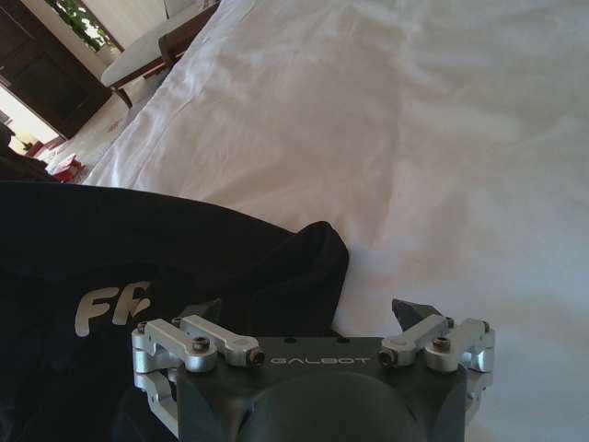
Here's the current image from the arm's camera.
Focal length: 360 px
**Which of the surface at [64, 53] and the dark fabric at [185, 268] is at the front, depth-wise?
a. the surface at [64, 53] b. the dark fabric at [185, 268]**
b

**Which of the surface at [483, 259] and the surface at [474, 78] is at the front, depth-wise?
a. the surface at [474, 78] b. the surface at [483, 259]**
b

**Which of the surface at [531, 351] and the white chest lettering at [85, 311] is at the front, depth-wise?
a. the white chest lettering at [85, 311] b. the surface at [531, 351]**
b

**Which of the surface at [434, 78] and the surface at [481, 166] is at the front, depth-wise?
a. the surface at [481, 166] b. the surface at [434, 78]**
a

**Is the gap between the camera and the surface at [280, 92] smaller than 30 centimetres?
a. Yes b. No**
b

